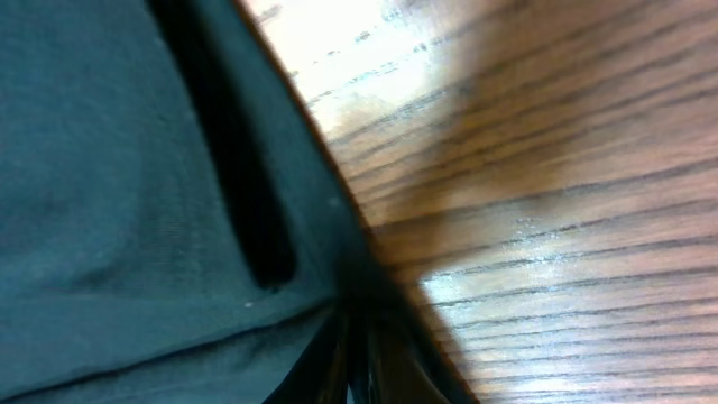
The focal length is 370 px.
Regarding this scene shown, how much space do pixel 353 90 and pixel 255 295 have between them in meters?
0.07

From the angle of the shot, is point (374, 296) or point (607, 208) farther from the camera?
point (374, 296)

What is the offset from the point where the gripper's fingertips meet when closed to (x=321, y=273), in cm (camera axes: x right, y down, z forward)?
(-1.0, -1.4, 0.9)

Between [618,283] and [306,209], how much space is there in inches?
3.07

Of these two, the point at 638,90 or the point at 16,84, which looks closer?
the point at 638,90

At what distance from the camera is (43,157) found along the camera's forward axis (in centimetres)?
10.6

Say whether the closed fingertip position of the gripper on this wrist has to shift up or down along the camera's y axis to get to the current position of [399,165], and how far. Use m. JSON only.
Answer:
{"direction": "up", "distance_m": 0.043}

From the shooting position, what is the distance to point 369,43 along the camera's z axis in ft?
0.24

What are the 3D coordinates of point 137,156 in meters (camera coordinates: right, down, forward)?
(-0.059, -0.012, 0.098)

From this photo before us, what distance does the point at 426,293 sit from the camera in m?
0.10

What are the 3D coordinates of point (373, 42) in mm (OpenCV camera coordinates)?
(3, -32, 73)

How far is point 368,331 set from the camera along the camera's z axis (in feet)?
0.27

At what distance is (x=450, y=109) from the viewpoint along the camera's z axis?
0.08 metres

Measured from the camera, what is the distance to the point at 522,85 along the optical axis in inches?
2.78

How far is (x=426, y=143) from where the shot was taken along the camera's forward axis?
0.08 metres

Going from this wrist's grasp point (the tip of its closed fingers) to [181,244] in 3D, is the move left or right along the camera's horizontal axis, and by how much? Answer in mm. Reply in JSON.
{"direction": "left", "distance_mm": 52}

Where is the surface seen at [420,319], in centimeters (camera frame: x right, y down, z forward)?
(1.9, 3.4, 10.5)

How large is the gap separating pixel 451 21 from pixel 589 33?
0.079 ft

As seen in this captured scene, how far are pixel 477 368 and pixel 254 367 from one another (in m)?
0.08

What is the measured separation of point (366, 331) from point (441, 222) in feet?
0.10

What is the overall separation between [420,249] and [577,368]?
0.187ft

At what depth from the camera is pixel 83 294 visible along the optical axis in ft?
0.43

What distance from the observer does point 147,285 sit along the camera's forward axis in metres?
0.12

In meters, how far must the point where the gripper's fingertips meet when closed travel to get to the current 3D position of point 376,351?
0.03

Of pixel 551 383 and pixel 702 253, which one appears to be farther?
pixel 551 383
